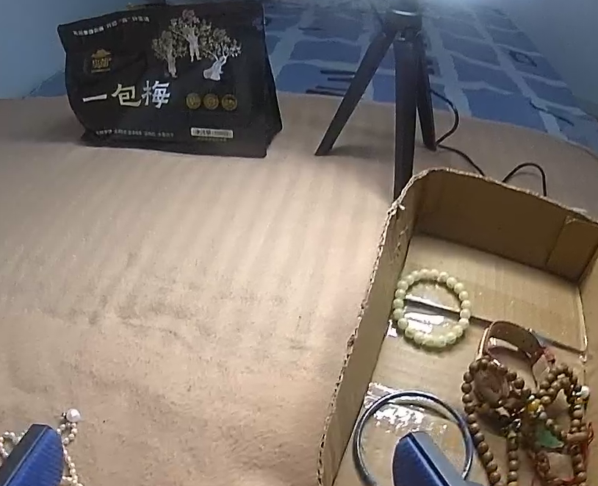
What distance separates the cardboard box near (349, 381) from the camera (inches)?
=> approximately 8.6 in
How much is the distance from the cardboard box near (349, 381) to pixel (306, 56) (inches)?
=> approximately 26.0 in
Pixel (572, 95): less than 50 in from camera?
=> yes
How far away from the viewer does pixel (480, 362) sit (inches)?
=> approximately 9.7 in
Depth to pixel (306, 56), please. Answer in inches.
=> approximately 29.4 in
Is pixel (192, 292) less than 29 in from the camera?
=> yes
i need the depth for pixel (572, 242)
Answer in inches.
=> approximately 12.5 in
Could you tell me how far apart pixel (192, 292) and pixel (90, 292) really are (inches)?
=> approximately 3.3 in
